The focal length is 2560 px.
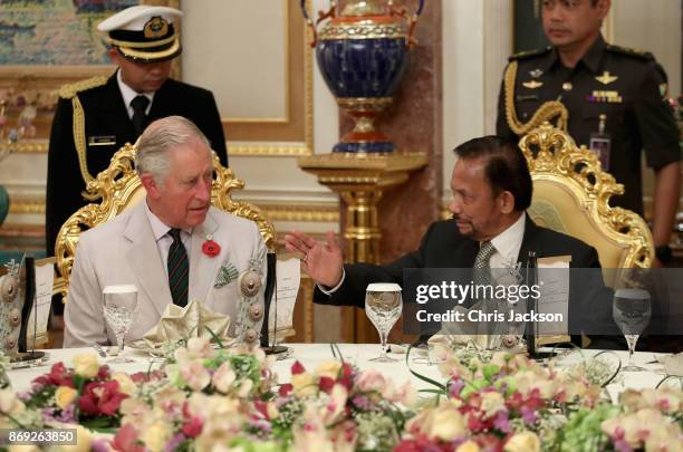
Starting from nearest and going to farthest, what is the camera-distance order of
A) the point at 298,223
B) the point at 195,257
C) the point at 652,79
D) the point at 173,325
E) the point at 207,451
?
1. the point at 207,451
2. the point at 173,325
3. the point at 195,257
4. the point at 652,79
5. the point at 298,223

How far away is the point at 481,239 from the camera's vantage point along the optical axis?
6.79 meters

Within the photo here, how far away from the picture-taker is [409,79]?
10320 millimetres

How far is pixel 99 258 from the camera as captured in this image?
6570 millimetres

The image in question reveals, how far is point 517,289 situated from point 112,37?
3.96 meters

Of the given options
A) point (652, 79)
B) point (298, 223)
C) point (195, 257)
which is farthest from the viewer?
point (298, 223)

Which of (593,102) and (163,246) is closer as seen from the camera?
(163,246)

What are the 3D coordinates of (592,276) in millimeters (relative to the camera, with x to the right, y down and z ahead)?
(598, 120, 6117)

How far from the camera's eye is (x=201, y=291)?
6.54 m

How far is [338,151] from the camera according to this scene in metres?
10.1

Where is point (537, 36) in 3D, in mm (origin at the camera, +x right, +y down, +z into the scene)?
(818, -792, 10695)

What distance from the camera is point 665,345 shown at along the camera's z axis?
9.20 metres

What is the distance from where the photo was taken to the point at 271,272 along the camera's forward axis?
569cm

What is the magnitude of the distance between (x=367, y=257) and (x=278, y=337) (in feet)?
14.6

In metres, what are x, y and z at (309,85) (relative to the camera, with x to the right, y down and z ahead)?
(-0.13, -0.60, 10.84)

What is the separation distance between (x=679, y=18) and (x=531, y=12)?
34.2 inches

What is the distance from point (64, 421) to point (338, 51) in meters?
5.79

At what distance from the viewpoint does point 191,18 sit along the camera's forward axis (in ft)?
36.7

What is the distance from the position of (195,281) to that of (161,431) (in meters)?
3.08

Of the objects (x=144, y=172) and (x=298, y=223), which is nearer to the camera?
(x=144, y=172)

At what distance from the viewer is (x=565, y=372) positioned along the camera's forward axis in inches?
189

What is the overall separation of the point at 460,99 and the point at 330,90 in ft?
1.81

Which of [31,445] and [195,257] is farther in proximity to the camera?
[195,257]
